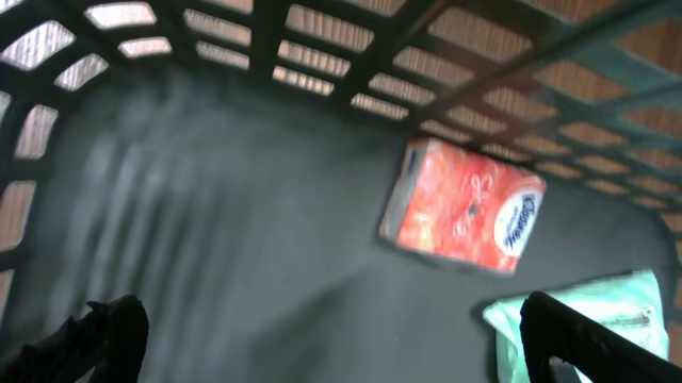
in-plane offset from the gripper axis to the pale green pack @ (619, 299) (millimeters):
right: 165 and down: 74
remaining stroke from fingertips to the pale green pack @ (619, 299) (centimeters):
8.4
